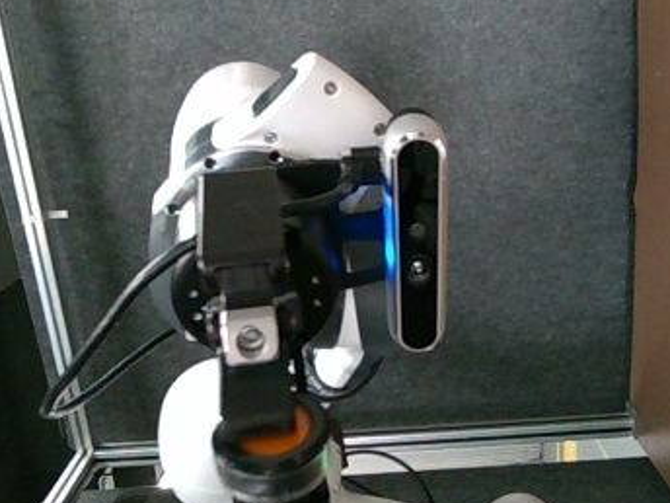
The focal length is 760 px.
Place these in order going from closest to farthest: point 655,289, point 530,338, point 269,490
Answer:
point 269,490
point 655,289
point 530,338

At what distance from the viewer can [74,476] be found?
5.077 feet

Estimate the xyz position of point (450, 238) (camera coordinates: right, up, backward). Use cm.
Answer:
(23.8, 2.5, -154.9)

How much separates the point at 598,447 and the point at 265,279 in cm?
150.3

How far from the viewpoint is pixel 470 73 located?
1458mm

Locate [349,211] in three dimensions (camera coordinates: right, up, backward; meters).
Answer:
(0.007, 0.018, -0.353)

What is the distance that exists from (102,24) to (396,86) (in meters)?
0.583

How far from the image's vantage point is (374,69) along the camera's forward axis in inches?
57.85

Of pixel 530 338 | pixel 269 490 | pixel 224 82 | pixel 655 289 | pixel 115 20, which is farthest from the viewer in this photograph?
pixel 530 338

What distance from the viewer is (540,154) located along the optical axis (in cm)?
148.5

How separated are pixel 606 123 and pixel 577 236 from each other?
228 mm

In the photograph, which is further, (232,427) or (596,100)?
(596,100)

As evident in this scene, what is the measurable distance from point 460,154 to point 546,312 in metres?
0.380

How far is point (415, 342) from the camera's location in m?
0.361

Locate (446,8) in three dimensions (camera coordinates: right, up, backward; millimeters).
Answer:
(211, 454, -1429)

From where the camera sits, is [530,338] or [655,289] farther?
[530,338]

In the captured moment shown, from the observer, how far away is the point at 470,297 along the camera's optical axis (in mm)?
1577

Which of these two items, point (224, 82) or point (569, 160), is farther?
point (569, 160)

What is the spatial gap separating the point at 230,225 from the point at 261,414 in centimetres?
6.4

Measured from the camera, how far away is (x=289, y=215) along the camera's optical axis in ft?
1.066

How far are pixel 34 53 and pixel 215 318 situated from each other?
1.437 metres

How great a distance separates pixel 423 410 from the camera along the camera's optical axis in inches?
65.16

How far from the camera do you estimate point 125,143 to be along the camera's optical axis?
154.1cm
